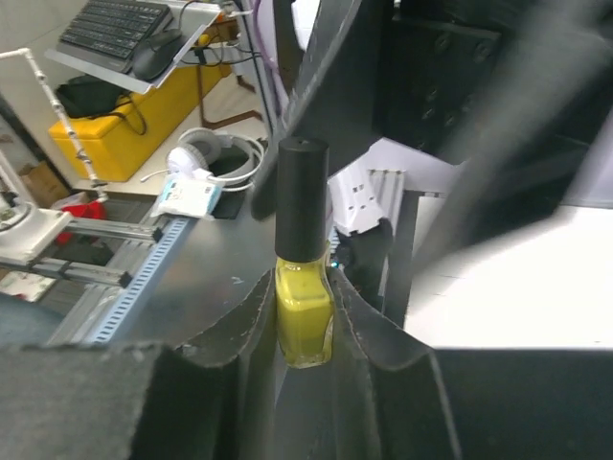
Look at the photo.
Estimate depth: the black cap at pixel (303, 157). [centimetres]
10.2 cm.
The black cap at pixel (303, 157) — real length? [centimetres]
3.6 cm.
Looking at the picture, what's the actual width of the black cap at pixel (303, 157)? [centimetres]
1.4 cm.
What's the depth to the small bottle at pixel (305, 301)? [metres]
0.109 m.
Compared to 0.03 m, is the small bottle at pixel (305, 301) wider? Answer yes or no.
No.
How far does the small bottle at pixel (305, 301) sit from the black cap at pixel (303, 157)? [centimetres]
4.1 cm.
